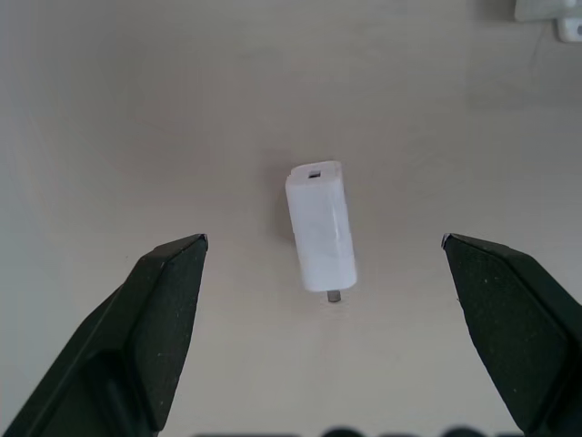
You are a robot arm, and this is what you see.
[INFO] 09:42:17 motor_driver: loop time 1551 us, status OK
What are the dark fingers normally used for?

They are used for gripping and picking up objects.

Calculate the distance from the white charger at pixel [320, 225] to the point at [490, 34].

The distance is about 9.8 cm.

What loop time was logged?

The logged loop time was 1551 us.

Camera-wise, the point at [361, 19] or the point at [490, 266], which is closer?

The point at [490, 266], by the look of it.

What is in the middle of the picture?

A white charger-like block

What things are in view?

A small white block with a port in its end, part of another whitish object, and two dark gripper fingers on a pale surface.

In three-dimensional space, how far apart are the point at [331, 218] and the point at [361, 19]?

The distance is about 7.7 cm.

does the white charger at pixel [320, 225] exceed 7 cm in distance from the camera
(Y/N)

Y.

